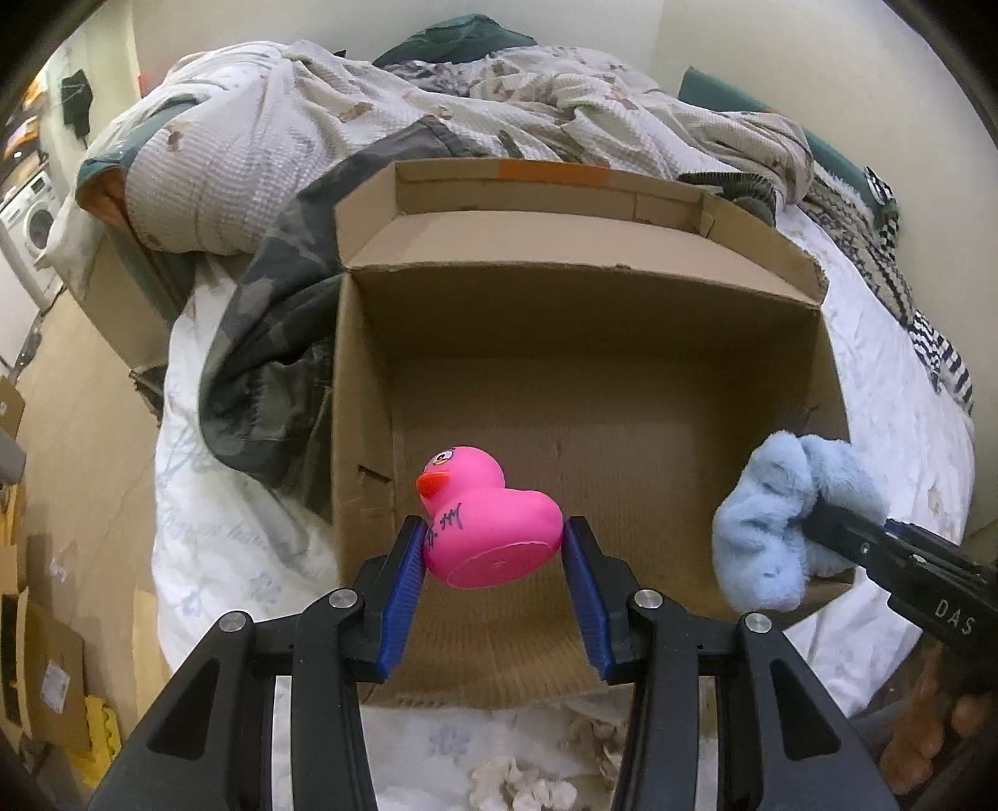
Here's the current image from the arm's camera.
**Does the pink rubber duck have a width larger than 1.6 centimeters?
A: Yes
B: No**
A

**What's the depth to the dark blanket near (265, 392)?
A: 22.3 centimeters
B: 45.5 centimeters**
A

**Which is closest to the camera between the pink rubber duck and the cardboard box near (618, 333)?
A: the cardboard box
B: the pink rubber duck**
B

